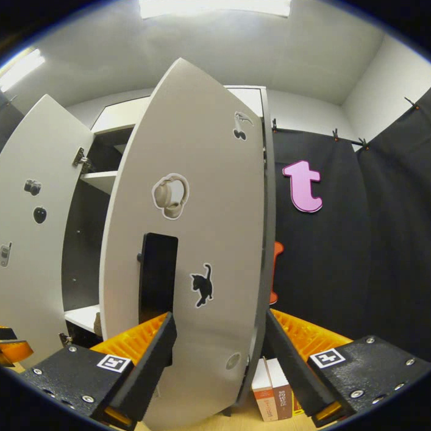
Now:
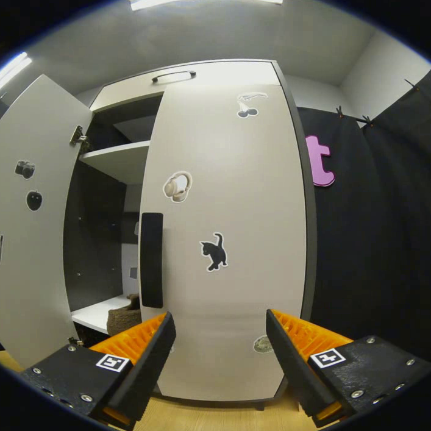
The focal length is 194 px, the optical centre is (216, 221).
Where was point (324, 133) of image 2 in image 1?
[316, 157]
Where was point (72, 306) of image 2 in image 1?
[66, 306]
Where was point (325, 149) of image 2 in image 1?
[315, 174]
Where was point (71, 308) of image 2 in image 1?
[65, 308]
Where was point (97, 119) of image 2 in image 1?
[98, 141]
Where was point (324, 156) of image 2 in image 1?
[313, 182]
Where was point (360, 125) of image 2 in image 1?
[355, 148]
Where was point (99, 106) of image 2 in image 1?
[99, 128]
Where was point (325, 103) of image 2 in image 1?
[323, 125]
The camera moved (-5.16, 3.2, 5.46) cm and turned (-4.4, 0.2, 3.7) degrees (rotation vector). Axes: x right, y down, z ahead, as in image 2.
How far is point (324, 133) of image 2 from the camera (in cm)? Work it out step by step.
Same point in image 1: (316, 157)
Lens distortion: too large to triangulate
Estimated depth ≈ 74.8 cm
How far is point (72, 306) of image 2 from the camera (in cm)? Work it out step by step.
Same point in image 1: (66, 306)
Lens distortion: too large to triangulate
Estimated depth ≈ 34.7 cm
